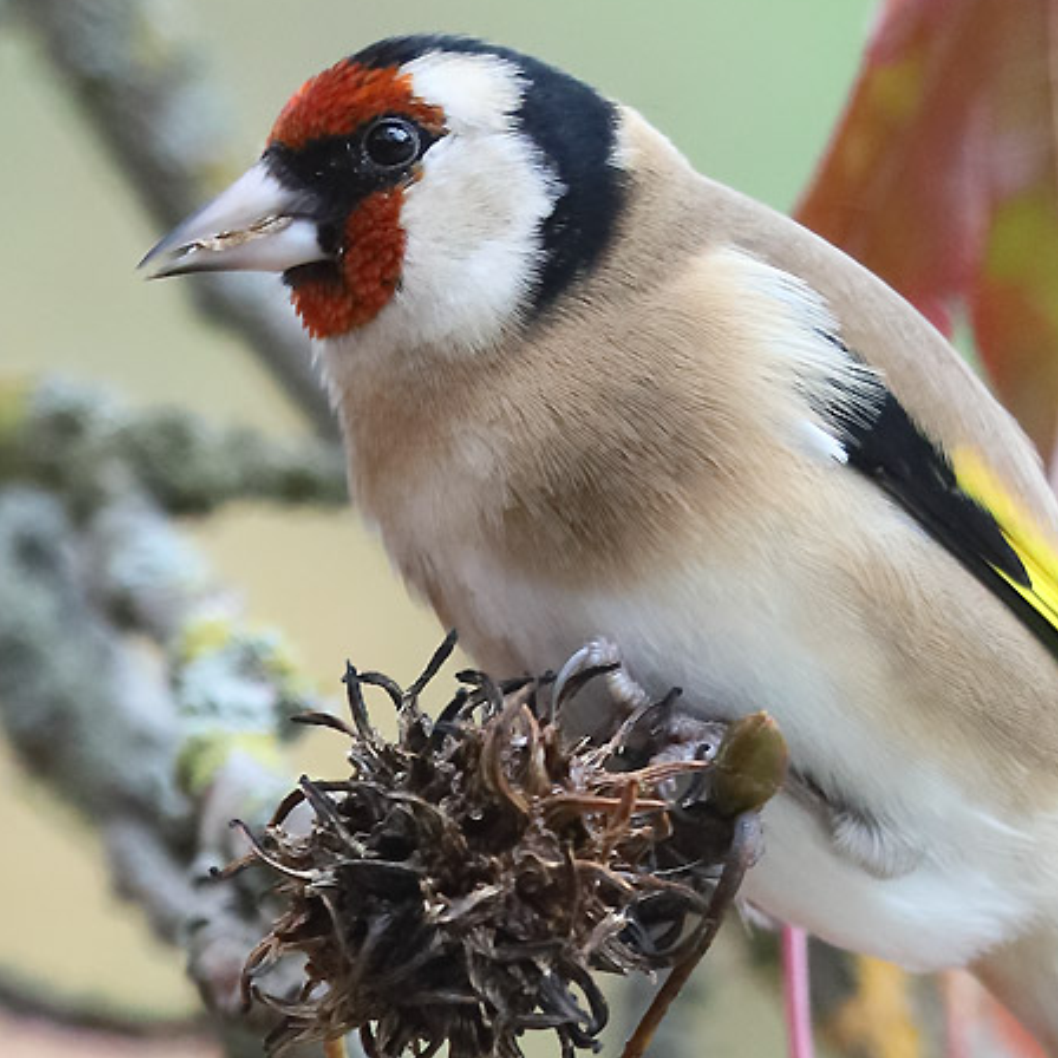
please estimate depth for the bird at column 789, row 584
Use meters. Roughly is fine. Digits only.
0.26
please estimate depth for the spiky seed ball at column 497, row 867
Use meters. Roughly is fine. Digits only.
0.22
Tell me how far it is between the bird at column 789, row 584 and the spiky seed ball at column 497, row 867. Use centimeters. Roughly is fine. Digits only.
5
